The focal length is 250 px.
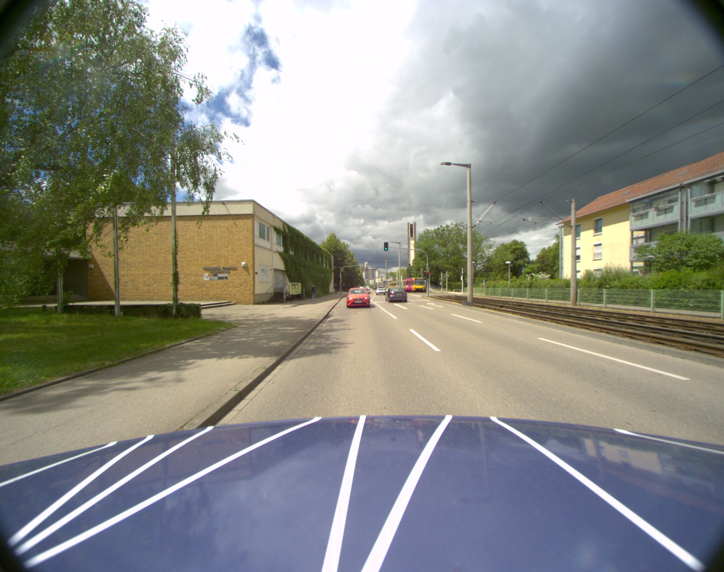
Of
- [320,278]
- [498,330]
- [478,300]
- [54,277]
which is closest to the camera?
[54,277]

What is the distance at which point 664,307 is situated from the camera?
45.3 ft

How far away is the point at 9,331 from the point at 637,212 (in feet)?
120

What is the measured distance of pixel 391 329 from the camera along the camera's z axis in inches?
379

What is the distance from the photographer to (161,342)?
683 cm

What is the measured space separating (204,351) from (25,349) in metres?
4.00

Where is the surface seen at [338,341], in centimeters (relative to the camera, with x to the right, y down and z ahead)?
(-78, 164, 785)

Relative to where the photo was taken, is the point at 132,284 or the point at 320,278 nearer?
the point at 132,284

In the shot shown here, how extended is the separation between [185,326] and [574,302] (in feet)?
72.0

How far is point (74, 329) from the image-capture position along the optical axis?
8697mm

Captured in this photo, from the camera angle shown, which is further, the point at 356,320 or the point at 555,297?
the point at 555,297

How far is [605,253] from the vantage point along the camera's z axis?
84.5 ft

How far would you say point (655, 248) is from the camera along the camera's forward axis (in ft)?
56.1

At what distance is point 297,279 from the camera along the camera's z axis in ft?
97.7

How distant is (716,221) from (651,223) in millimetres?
3030

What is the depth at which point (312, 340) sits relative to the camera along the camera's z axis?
813 cm

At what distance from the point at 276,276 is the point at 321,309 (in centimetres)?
1026

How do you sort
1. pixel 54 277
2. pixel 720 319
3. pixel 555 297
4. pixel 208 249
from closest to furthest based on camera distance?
pixel 54 277 < pixel 720 319 < pixel 208 249 < pixel 555 297

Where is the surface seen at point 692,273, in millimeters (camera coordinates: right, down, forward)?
(16897, -782, 13064)

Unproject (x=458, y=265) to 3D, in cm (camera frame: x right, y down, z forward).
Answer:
(2434, -603, 6495)

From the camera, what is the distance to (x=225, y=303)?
1932cm

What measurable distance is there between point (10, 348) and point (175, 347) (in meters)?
3.56
